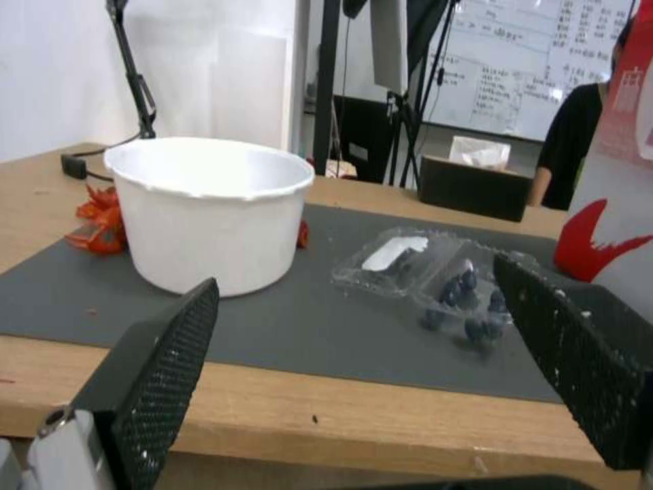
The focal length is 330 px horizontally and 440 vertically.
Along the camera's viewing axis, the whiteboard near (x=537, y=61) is 8.0 ft out.
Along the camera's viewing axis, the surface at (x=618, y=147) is 1.4 ft out.
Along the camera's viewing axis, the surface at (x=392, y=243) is 1.5 ft out.
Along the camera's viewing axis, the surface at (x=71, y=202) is 1.6 ft out.
